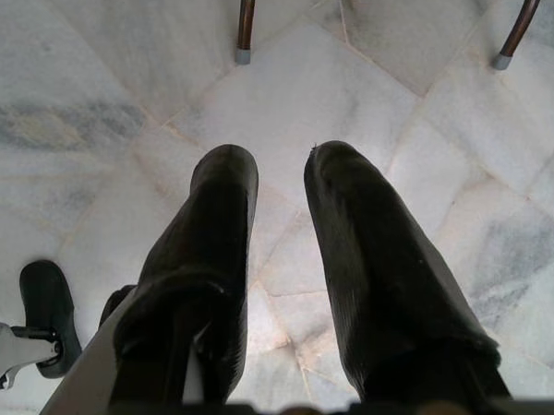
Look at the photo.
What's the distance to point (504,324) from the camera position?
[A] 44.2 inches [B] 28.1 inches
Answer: [B] 28.1 inches
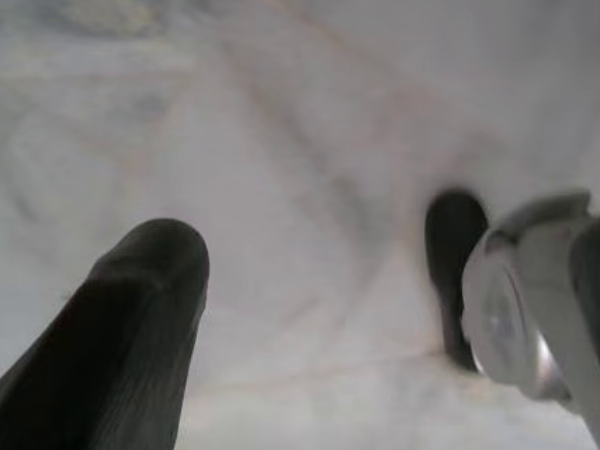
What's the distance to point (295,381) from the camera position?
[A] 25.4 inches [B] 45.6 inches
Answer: [A] 25.4 inches
